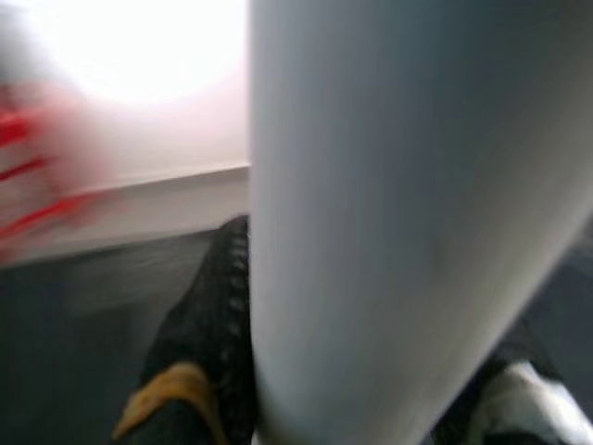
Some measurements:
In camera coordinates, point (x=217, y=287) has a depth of 6.2 cm.
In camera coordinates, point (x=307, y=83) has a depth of 4.7 cm.
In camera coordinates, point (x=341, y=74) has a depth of 4.5 cm.
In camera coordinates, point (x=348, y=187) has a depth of 4.7 cm.
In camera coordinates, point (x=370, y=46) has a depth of 4.4 cm.
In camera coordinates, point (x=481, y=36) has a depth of 4.1 cm.
